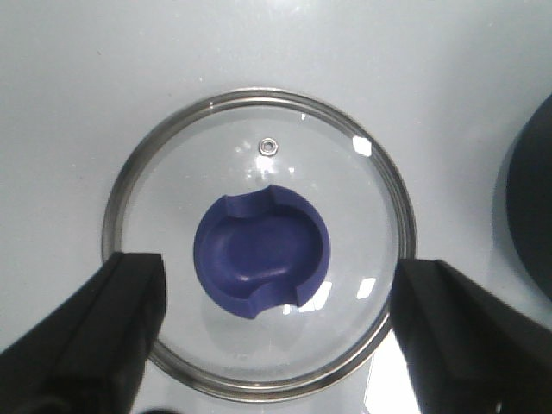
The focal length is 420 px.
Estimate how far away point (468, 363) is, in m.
0.077
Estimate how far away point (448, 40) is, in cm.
25.7
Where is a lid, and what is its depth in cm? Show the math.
Location: (265, 177)
Endpoints: (197, 102), (330, 383)
Size in pixels = sqrt((330 - 197)**2 + (383 - 102)**2) = 311 px
Real size ~ 17.8 cm
Distance = focal length * real size / size in pixels = 420 * 17.8 / 311 = 24.0 cm
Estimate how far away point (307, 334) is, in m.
0.247
